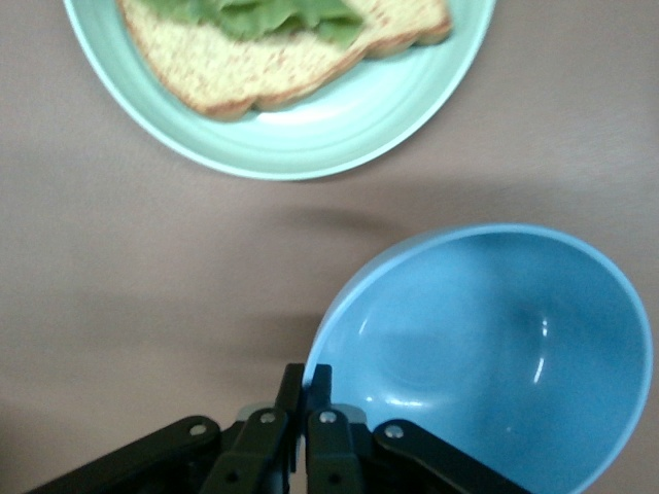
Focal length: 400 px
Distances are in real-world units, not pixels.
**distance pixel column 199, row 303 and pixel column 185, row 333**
The 3D distance between pixel column 199, row 303 and pixel column 185, row 333 comes to 2.2 centimeters.

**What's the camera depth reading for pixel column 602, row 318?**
The z-distance from the camera to pixel column 602, row 318 is 16.1 centimeters.

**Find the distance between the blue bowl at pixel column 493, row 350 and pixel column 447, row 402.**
Between the blue bowl at pixel column 493, row 350 and pixel column 447, row 402, the distance is 3.6 centimeters.

